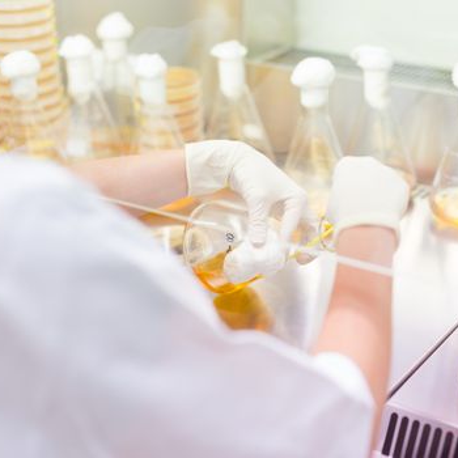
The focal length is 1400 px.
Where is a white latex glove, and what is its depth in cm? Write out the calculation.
Location: (257, 198)
Edges: (216, 140), (281, 266)
Size in pixels = sqrt((281 - 216)^2 + (266 - 140)^2) = 142 px
Real size ≈ 13.8 cm
Distance from the camera = focal length * real size / size in pixels = 1400 * 13.8 / 142 = 136.1 cm
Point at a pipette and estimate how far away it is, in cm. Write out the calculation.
Location: (292, 246)
Edges: (101, 196), (391, 270)
Size in pixels = sqrt((391 - 101)^2 + (270 - 196)^2) = 299 px
Real size ≈ 27.2 cm
Distance from the camera = focal length * real size / size in pixels = 1400 * 27.2 / 299 = 127.4 cm
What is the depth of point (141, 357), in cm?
103.3
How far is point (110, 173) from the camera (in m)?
1.408
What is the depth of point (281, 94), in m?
1.687
